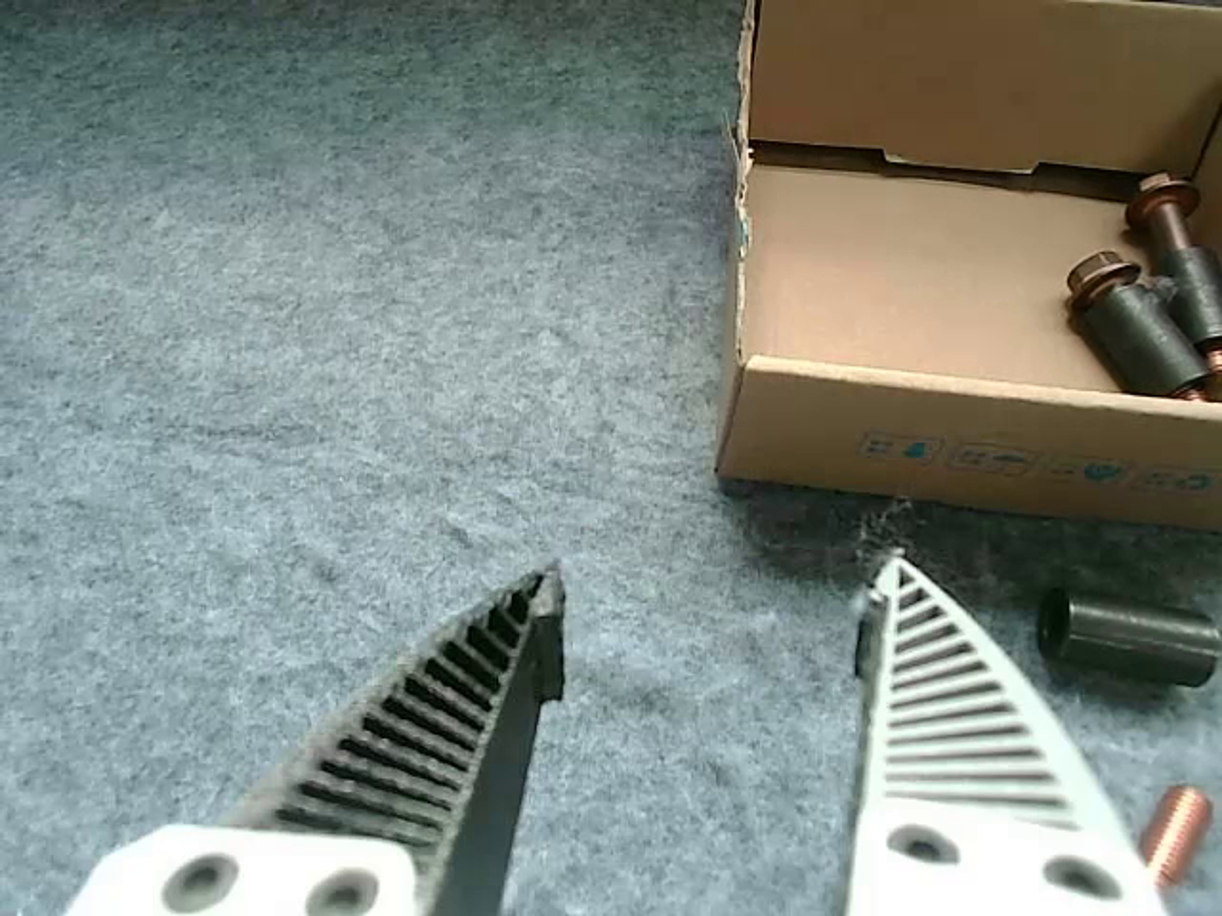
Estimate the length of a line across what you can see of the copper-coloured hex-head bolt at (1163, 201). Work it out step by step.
Actual size ≈ 2.2 cm
Edge pixels: (1157, 242), (1168, 176)
Size in pixels = sqrt((1168 - 1157)^2 + (242 - 176)^2) = 67 px
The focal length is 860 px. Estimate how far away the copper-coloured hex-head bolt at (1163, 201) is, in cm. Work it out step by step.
Distance from the camera = focal length * actual size / size in pixels = 860 * 2.2 / 67 = 28.2 cm
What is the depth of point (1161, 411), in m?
0.187
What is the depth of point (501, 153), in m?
0.307
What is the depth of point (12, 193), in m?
0.299
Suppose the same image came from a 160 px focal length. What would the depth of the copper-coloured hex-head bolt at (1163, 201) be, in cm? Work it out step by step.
Distance from the camera = focal length * actual size / size in pixels = 160 * 2.2 / 67 = 5.3 cm
